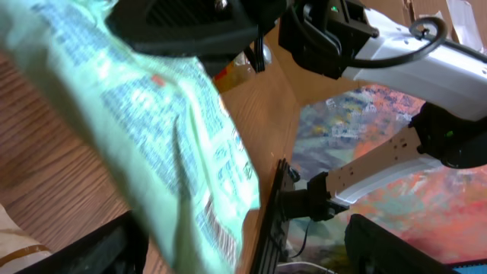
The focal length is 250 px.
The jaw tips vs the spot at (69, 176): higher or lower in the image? lower
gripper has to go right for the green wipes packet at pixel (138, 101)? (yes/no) no
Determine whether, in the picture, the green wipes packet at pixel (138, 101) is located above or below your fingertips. above
